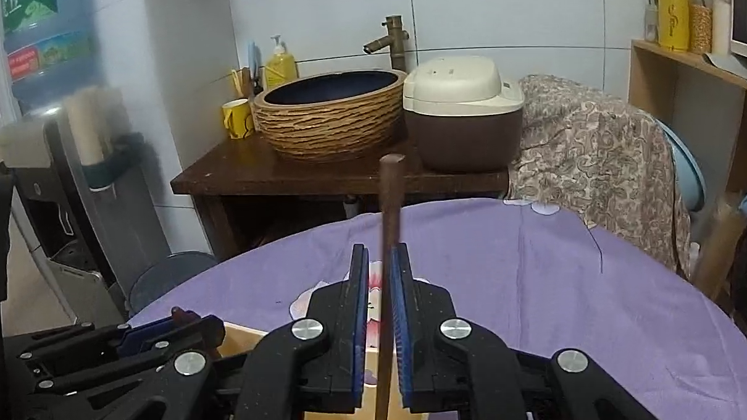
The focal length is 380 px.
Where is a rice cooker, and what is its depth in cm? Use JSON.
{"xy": [461, 110], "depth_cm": 63.7}
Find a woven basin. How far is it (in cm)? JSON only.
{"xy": [331, 115], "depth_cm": 75.3}
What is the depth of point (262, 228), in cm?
105.6
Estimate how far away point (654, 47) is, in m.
0.82
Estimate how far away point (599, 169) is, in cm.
63.8
